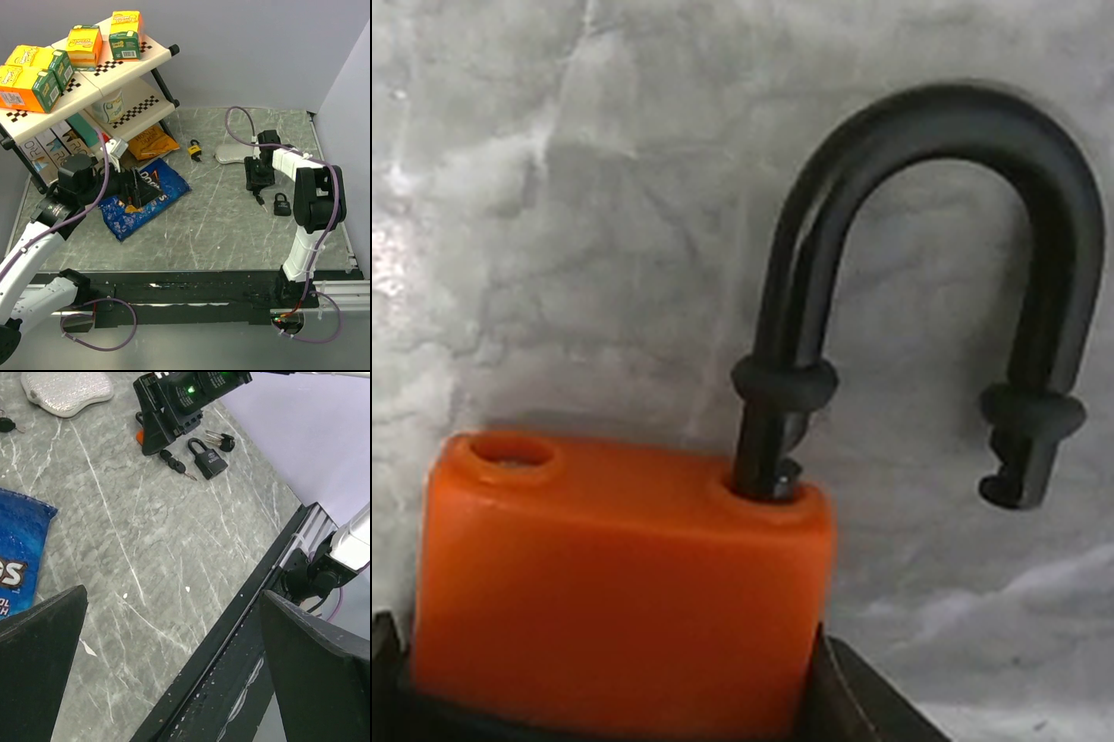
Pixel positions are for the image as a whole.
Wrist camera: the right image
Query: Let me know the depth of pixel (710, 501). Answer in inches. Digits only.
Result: 5.0
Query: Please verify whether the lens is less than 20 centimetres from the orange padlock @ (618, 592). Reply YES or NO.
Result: YES
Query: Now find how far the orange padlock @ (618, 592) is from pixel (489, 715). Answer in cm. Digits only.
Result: 2.1
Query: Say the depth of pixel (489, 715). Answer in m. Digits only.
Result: 0.127
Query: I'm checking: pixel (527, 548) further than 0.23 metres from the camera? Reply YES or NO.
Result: NO
